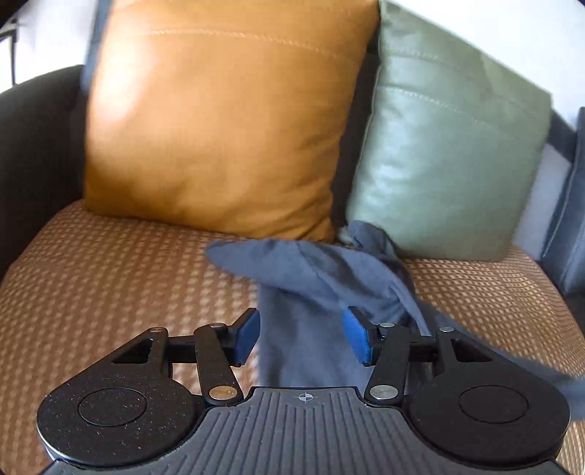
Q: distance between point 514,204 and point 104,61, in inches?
27.2 inches
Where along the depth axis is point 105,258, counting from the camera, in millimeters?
293 millimeters
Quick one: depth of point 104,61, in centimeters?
20.5 centimeters
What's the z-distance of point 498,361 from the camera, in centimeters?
6.3 centimeters
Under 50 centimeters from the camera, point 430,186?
yes
